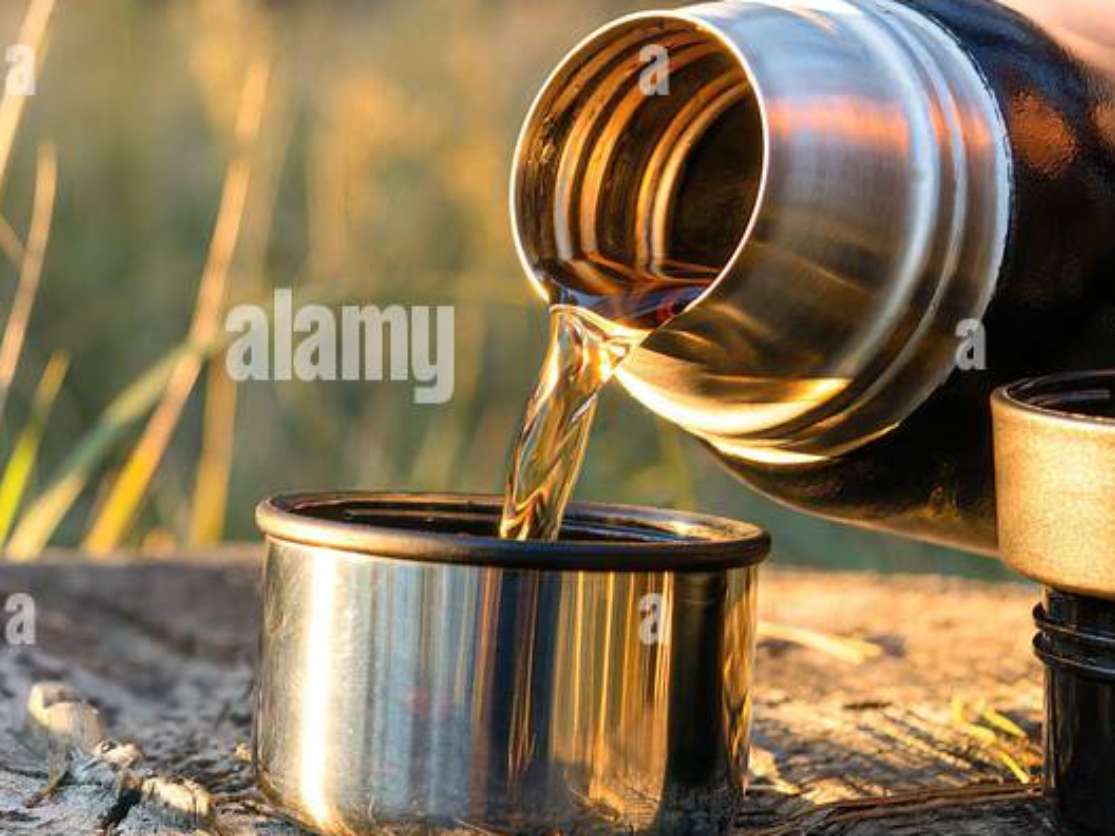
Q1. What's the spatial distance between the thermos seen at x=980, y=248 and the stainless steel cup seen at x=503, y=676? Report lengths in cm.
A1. 10.7cm

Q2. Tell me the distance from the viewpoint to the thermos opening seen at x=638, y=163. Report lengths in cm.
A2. 63.4cm

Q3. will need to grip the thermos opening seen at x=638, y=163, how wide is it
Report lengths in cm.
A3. 5.2cm

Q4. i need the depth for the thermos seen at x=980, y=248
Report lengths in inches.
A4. 23.0in

